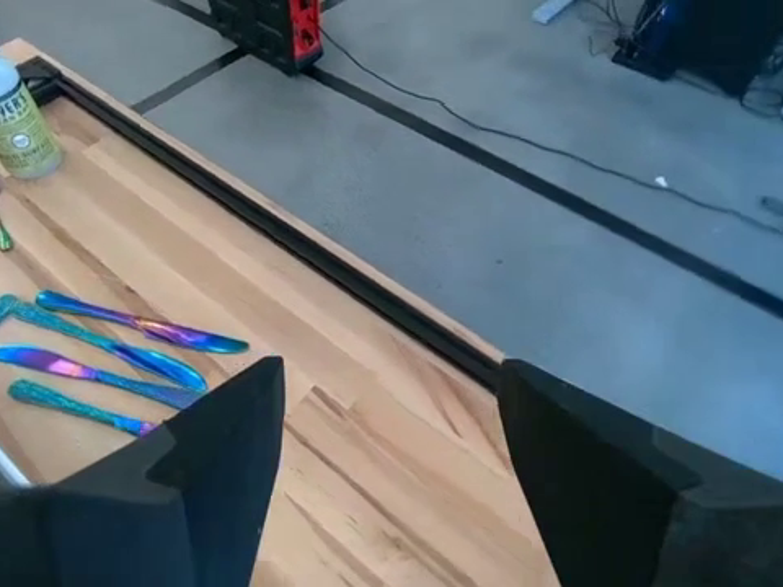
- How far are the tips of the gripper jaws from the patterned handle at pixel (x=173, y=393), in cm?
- 42.0 cm
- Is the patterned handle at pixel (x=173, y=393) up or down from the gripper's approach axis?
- down
